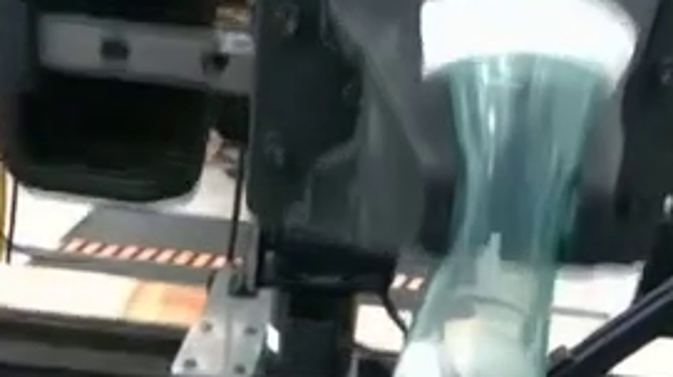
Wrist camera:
How far does the camera sit from point (140, 115)?
=> 18.3 cm
How far does the camera sit from point (207, 316)?
=> 56.6 cm
How far does the camera sit from point (669, 345)?
=> 63.0 cm
